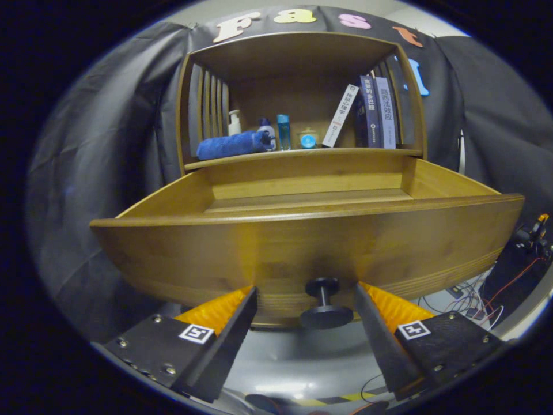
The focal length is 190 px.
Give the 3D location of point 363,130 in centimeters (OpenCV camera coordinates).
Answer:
(24.4, -26.4, 46.7)

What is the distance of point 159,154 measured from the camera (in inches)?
27.49

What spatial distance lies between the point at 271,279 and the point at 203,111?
511mm

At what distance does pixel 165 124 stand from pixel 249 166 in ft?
1.982

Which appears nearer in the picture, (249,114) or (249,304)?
(249,304)

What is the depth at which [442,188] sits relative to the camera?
0.233 metres

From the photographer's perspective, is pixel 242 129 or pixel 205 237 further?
pixel 242 129

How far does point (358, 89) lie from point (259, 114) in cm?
36.9

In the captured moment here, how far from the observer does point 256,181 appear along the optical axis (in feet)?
1.475

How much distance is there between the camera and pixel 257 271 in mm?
132

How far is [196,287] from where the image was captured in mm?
153

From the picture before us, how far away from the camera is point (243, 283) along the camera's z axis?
140mm

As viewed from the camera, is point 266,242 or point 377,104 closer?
point 266,242

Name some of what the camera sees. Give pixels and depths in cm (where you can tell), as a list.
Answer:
- dark round knob [325, 302]
- white pump bottle [234, 122]: 56.4 cm
- wooden cabinet [302, 104]: 59.9 cm
- drawer [307, 242]: 11.6 cm
- blue lid [309, 140]: 37.2 cm
- blue bottle [283, 131]: 57.1 cm

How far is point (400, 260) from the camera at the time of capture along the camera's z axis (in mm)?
116

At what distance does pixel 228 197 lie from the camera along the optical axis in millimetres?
482

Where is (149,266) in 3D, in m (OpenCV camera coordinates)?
(-0.136, 0.066, 0.154)

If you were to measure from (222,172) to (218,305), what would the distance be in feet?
1.280
